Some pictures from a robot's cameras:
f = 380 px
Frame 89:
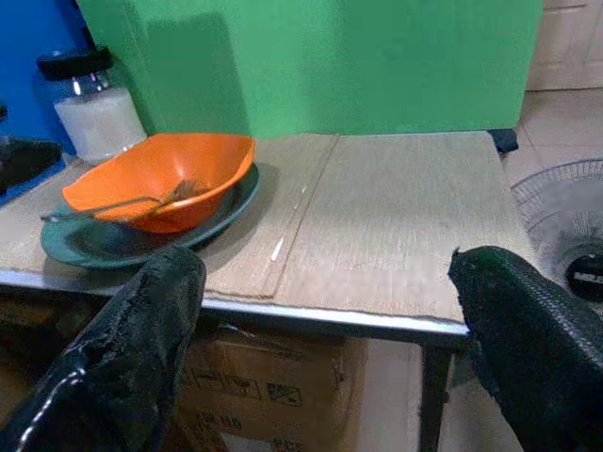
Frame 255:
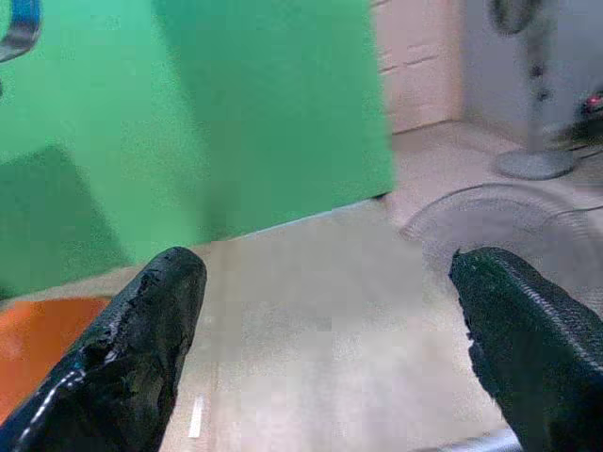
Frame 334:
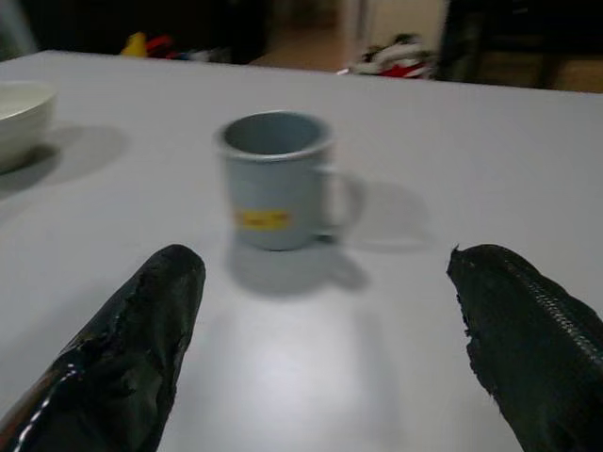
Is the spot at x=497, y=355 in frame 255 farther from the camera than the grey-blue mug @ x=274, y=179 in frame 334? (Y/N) N
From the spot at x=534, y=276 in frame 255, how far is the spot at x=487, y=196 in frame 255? approximately 838 mm
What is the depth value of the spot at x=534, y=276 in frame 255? approximately 78 mm
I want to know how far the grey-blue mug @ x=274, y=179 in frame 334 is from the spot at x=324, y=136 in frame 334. approximately 47 mm
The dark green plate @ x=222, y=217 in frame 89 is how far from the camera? approximately 368 mm
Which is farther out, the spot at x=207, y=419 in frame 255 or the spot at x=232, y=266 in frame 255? the spot at x=232, y=266 in frame 255
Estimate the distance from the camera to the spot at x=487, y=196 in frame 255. approximately 834 mm
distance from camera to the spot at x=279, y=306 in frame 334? approximately 236 mm
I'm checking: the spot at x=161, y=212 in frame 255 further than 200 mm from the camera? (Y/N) Y
